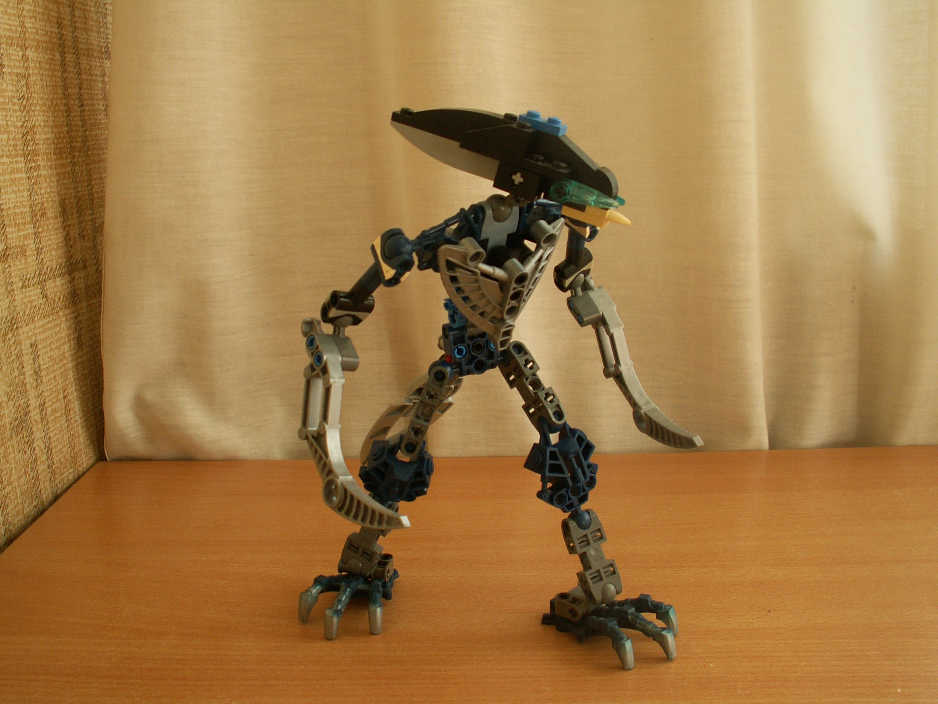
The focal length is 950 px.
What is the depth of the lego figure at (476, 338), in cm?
37.9
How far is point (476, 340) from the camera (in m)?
0.317
